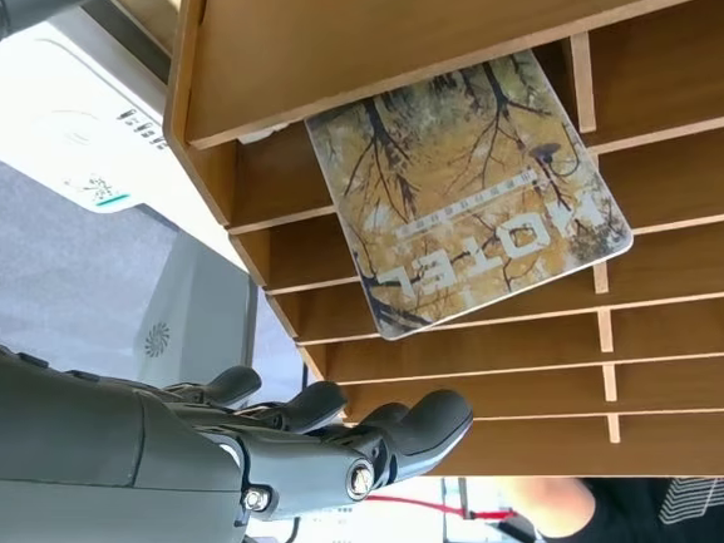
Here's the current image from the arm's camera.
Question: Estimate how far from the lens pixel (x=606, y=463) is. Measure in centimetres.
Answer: 20

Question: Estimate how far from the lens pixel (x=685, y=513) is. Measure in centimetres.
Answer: 76

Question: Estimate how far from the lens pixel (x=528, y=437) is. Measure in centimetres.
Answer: 21

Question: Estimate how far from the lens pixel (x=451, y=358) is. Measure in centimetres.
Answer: 19

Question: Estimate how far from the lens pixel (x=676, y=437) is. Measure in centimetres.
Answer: 20

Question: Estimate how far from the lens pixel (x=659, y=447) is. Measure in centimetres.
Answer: 20

